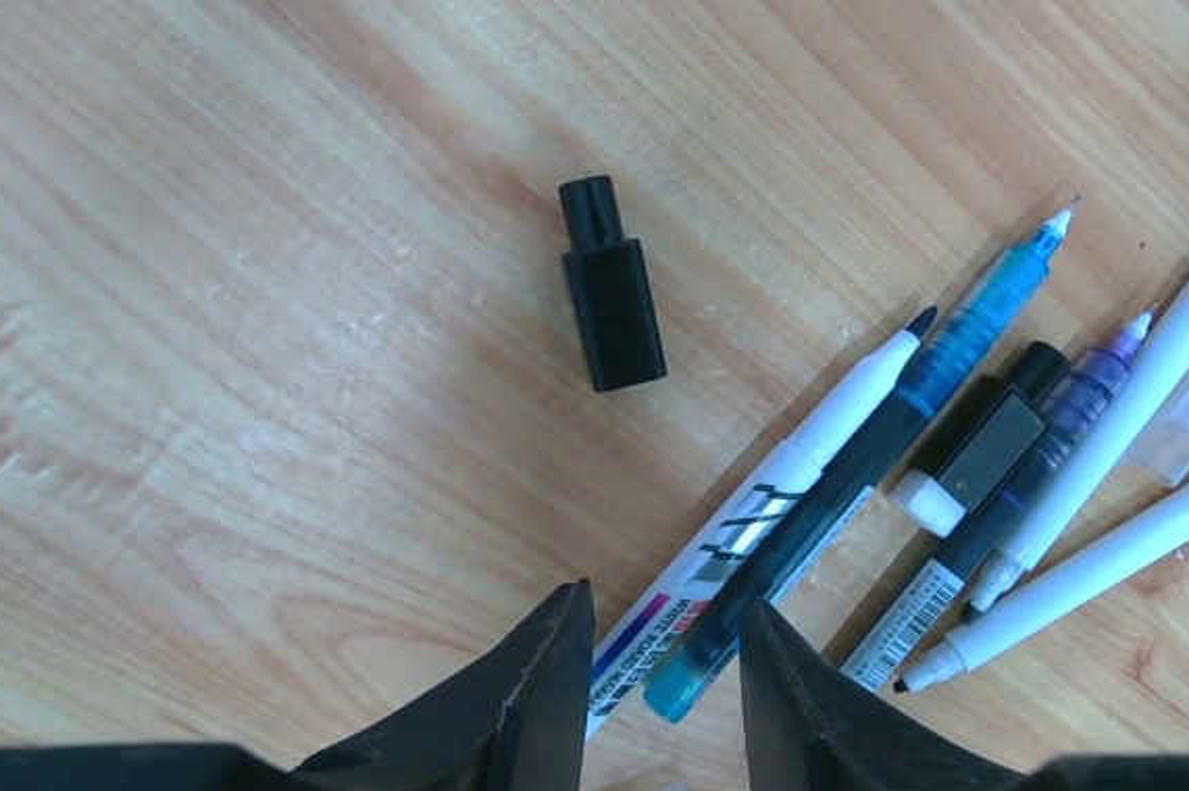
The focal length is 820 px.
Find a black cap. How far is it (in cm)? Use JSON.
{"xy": [604, 261], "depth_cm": 12.9}
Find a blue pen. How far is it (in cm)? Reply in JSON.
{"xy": [938, 369], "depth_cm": 14.9}
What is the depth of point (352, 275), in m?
0.13
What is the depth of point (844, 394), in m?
0.15
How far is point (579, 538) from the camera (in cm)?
15.3
